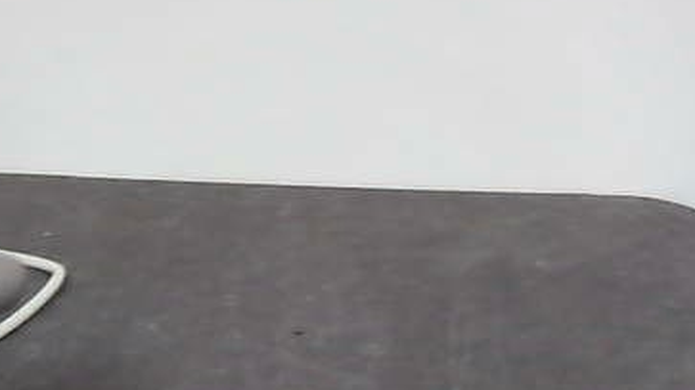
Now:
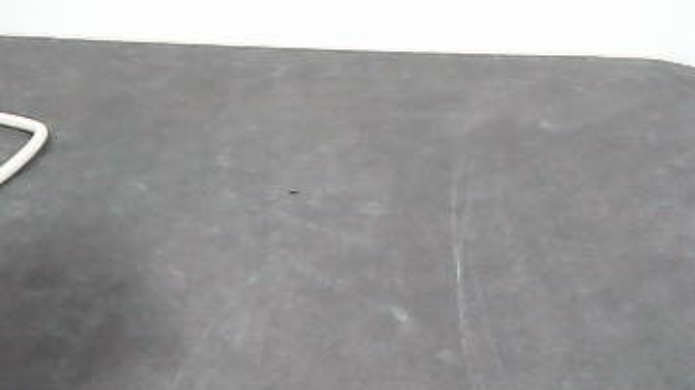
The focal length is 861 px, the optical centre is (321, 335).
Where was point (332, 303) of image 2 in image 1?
out of view
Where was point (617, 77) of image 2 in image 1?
[609, 215]
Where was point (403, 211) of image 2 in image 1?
[404, 352]
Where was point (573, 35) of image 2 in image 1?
[566, 175]
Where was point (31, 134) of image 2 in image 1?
[49, 275]
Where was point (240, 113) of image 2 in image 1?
[248, 252]
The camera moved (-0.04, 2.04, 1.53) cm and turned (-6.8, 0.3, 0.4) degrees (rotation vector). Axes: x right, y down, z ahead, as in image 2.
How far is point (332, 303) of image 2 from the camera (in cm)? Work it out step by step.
Match in image 1: out of view, so can't triangulate
Estimated depth ≈ 39.9 cm
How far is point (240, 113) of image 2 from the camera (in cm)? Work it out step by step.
Match in image 1: (248, 252)
Lens distortion: small
Without the rotation = (248, 252) rotated by (6.8, -0.3, -0.4) degrees = (241, 148)
Shift in y = 148 - 113 = 35 px
Pixels from centre = 148 - 335 = -187 px
Depth = (focal length · move down - pixels from centre · move ahead) / shift = (861 · 2.04 - (-187) · 1.53) / 35 = (1756.44 - (-286.11)) / 35 = 2042.55 / 35 = 58.4 cm
